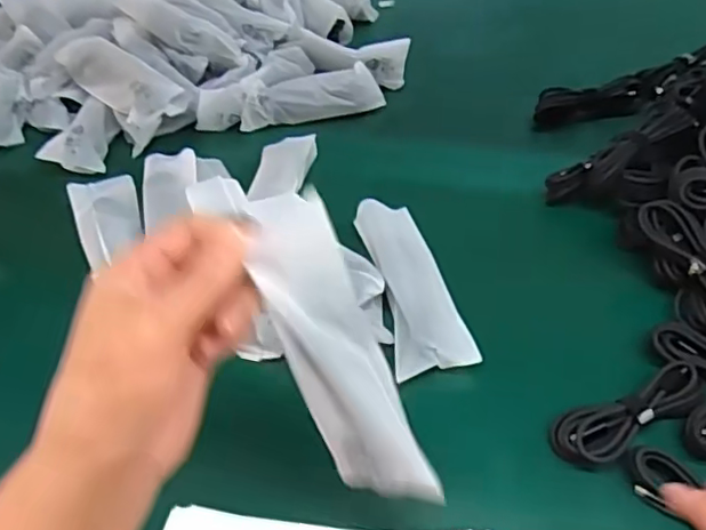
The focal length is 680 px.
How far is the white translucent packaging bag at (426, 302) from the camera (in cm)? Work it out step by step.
Edges: (372, 198), (420, 374)
Physical size: about 13.7 cm
Size in pixels = sqrt((420 - 372)^2 + (374 - 198)^2) = 182 px
Distance = focal length * physical size / size in pixels = 680 * 13.7 / 182 = 51.2 cm
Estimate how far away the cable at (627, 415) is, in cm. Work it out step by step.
Edges: (555, 453), (703, 382)
Physical size: about 10.6 cm
Size in pixels = sqrt((703 - 555)^2 + (453 - 382)^2) = 164 px
Distance = focal length * physical size / size in pixels = 680 * 10.6 / 164 = 44.0 cm
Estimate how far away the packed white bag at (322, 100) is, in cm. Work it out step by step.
Edges: (241, 114), (379, 86)
Physical size: about 14.3 cm
Size in pixels = sqrt((379 - 241)^2 + (114 - 86)^2) = 141 px
Distance = focal length * physical size / size in pixels = 680 * 14.3 / 141 = 69.0 cm
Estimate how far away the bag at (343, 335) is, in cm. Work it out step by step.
Edges: (269, 198), (395, 497)
Physical size: about 15.4 cm
Size in pixels = sqrt((395 - 269)^2 + (497 - 198)^2) = 324 px
Distance = focal length * physical size / size in pixels = 680 * 15.4 / 324 = 32.3 cm
